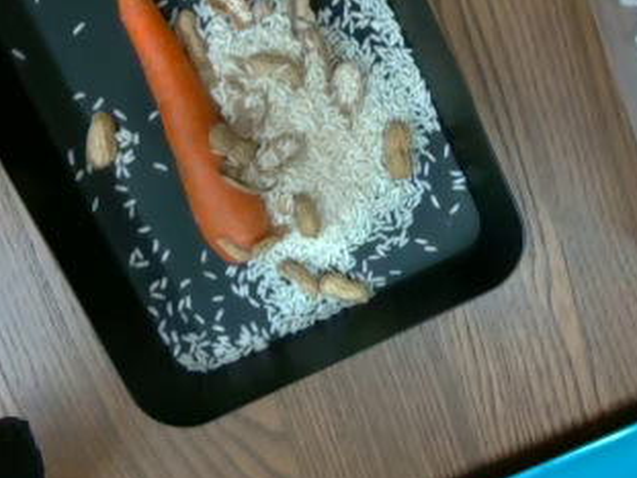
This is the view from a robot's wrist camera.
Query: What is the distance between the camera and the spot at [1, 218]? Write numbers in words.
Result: Thirty-three centimetres
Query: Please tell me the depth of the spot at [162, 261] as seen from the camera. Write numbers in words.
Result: Thirty-three centimetres
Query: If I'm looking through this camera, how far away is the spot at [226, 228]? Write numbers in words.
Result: Thirty-one centimetres
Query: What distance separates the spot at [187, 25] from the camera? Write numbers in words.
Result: Thirty centimetres
